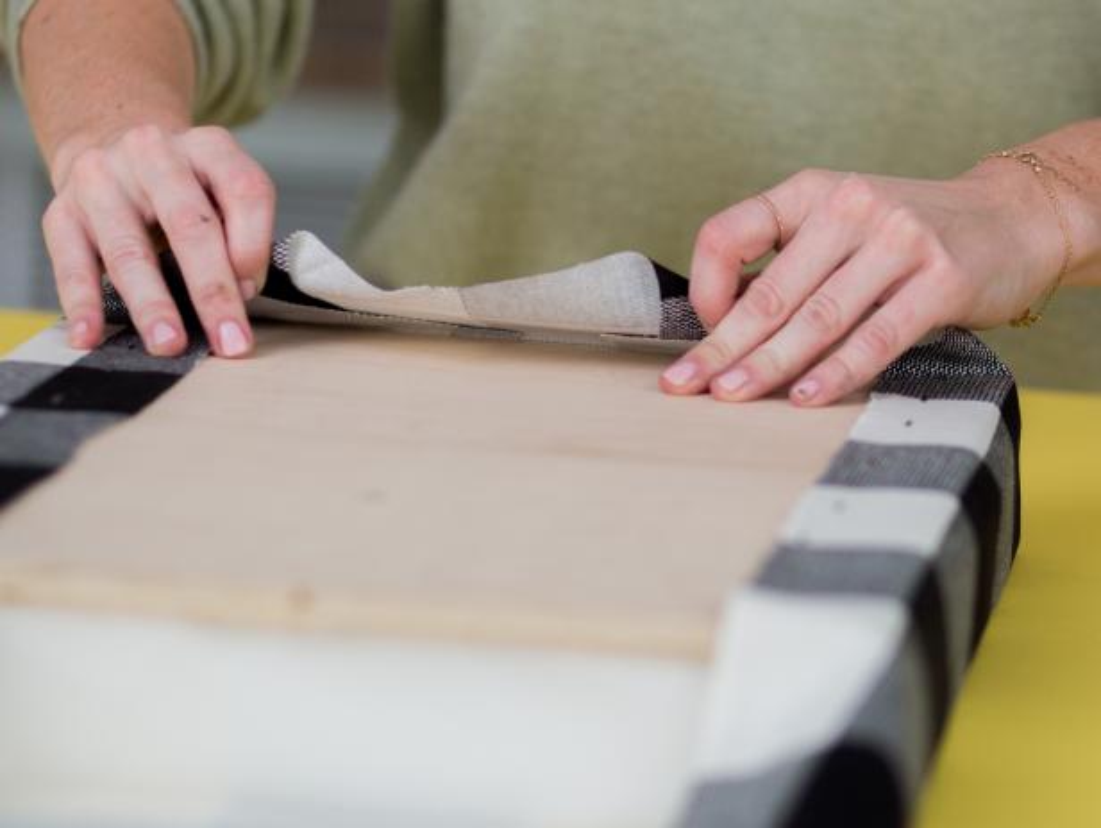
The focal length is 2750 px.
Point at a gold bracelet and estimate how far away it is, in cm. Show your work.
Pixel: (1060, 215)
Edges: (1037, 154), (1042, 317)
Span in pixels = √((1042 − 1037)² + (317 − 154)²) = 163 px
Real span ≈ 6.0 cm
Distance = focal length × real span / span in pixels = 2750 × 6.0 / 163 = 101.2 cm
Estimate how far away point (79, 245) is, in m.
0.953
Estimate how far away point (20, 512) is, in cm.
72.6
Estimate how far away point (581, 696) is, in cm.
68.7
